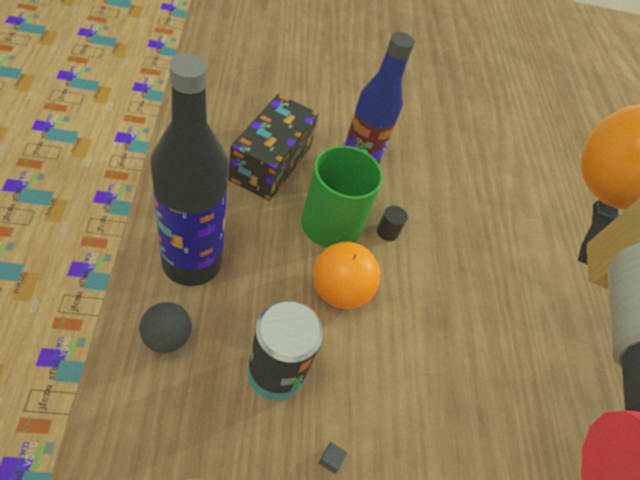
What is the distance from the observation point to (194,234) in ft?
1.859

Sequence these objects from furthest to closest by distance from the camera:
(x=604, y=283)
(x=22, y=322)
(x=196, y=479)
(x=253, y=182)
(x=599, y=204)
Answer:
(x=22, y=322), (x=253, y=182), (x=196, y=479), (x=599, y=204), (x=604, y=283)

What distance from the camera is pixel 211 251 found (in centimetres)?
61.1

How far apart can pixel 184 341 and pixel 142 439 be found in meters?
0.106

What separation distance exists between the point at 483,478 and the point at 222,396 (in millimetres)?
304

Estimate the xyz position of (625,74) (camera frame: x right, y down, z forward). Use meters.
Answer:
(0.653, -0.354, 1.131)

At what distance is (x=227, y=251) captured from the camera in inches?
27.34

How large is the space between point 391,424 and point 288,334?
189 millimetres

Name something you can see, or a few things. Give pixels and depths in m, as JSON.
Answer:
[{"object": "ball", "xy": [165, 327], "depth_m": 0.563}, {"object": "box", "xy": [272, 146], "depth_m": 0.718}]

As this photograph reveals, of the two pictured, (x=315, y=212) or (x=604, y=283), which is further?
(x=315, y=212)

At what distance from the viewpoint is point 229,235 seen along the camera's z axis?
27.93 inches

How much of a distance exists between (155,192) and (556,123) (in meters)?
0.775

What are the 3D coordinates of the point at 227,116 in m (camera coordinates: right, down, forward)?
(-0.146, -0.195, 0.837)

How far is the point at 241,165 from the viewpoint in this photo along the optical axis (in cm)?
72.4

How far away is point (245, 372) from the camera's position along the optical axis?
0.607 meters

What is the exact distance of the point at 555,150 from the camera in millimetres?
940

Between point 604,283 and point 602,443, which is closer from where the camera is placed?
point 602,443

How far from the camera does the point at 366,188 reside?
2.359 ft
